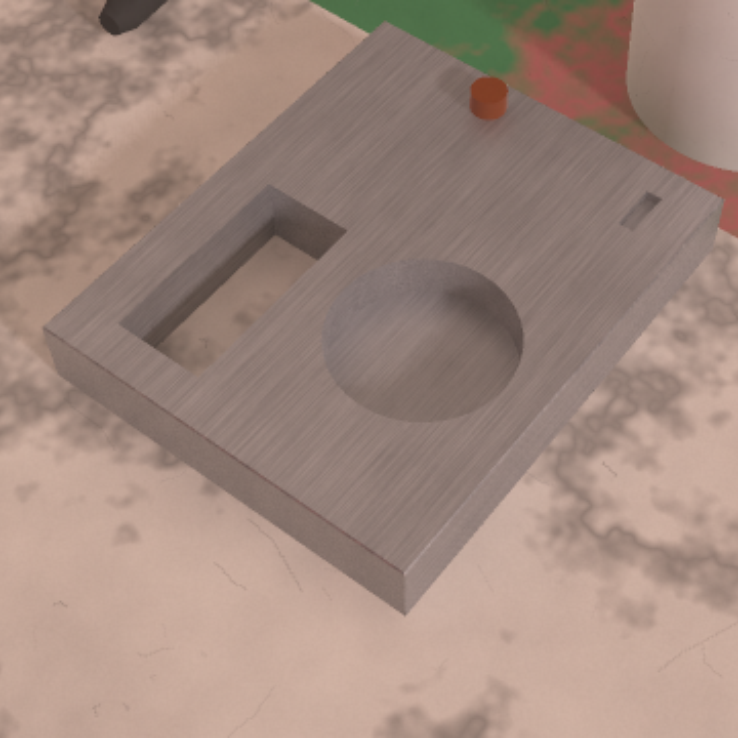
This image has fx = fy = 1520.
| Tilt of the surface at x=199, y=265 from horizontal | 89° |
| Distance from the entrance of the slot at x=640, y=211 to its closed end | 0.3cm |
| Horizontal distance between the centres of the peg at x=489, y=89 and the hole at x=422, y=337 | 8.4cm |
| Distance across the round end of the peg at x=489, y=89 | 1.1cm |
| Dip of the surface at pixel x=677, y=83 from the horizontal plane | 88° |
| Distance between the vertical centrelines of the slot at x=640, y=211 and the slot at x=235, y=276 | 11.1cm |
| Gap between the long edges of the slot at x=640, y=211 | 0.5cm |
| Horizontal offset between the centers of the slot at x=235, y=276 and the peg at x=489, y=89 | 9.2cm |
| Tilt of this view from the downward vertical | 35° |
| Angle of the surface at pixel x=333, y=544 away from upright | 0° |
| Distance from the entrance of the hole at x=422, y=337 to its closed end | 1.4cm |
